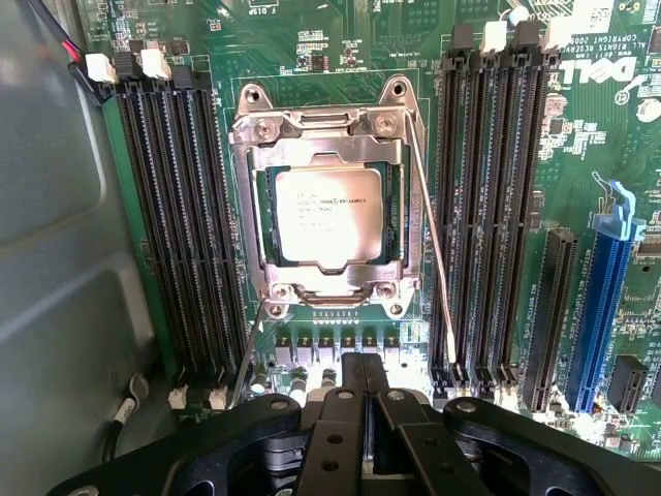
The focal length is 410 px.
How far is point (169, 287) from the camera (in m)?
0.190
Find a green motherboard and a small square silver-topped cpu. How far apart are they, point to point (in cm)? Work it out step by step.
Green motherboard: pixel (313, 52), depth: about 15.2 cm
Small square silver-topped cpu: pixel (328, 209), depth: about 16.6 cm
Difference in the image plane: about 5.8 cm
Depth difference = 16.6 - 15.2 = 1.4 cm
Total distance = sqrt(difference in the image plane^2 + depth difference^2) = sqrt(5.8^2 + 1.4^2) = 6.0 cm
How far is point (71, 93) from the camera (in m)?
0.152
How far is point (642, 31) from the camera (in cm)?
14.2
